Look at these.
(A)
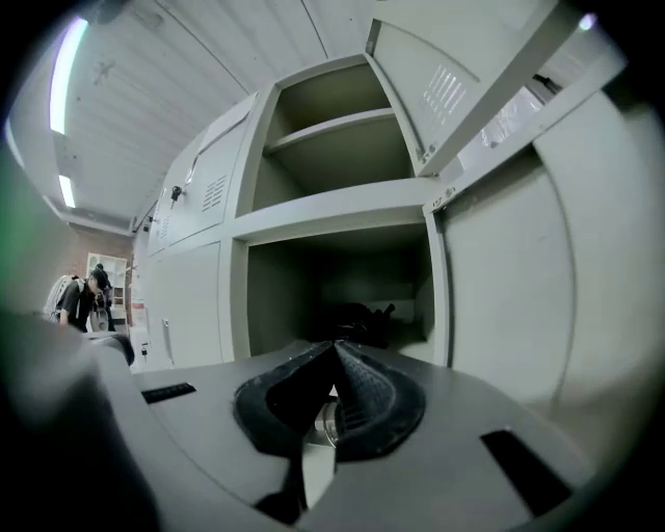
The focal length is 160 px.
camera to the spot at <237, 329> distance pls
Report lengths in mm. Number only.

191

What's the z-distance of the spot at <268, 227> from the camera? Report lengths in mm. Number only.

182

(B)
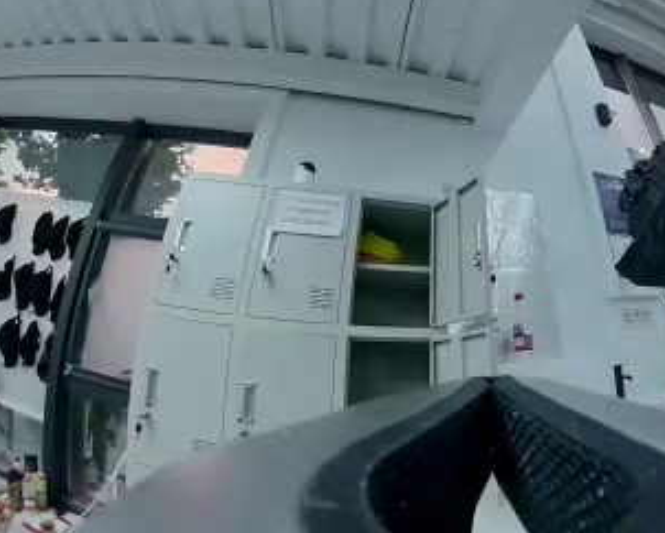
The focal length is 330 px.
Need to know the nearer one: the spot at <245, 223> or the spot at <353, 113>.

spot at <245, 223>

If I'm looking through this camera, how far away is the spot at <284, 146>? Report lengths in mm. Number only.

1781

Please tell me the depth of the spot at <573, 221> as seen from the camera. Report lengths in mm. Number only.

1528

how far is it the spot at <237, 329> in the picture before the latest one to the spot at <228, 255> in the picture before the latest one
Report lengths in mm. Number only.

105

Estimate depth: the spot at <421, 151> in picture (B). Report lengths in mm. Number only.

1733

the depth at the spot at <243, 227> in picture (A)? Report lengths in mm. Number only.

196

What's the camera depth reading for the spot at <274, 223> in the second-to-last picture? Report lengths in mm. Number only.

180

